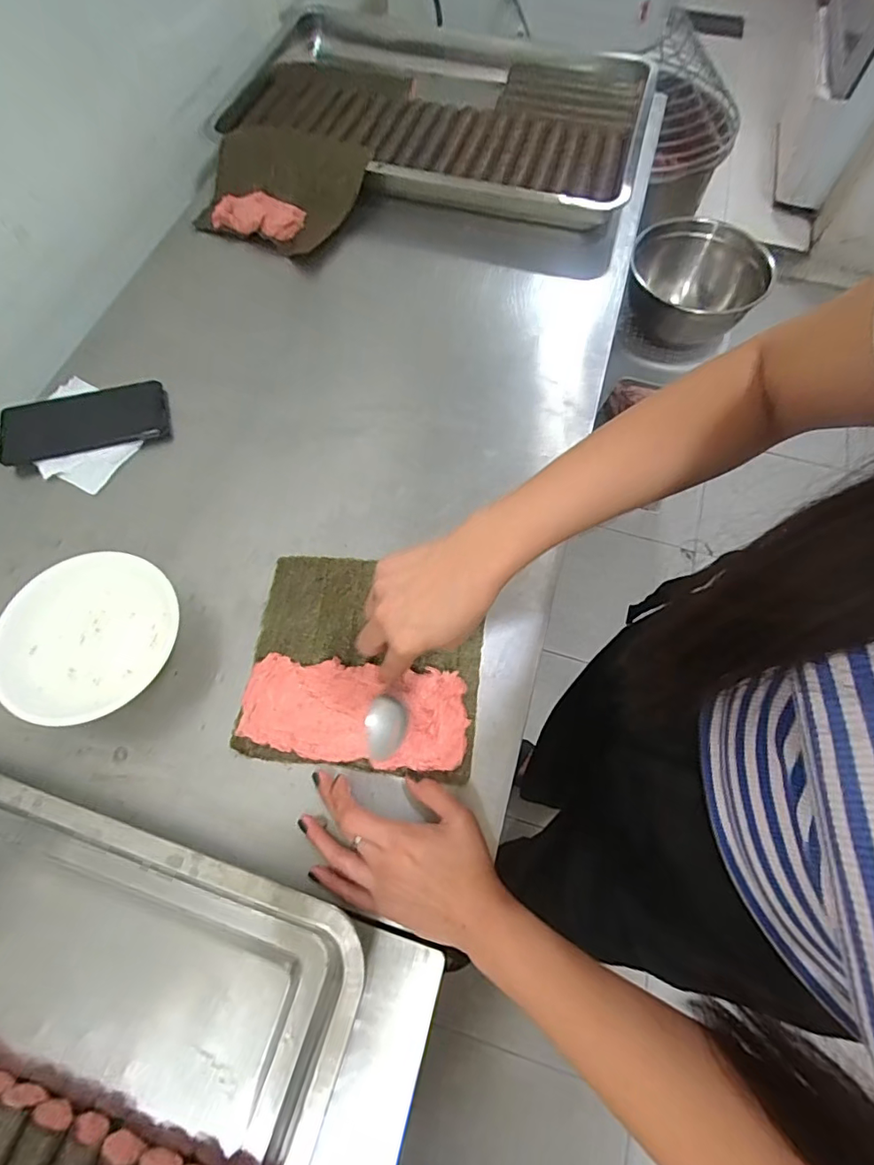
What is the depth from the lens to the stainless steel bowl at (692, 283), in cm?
107.4
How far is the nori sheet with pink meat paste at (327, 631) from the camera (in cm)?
45.1
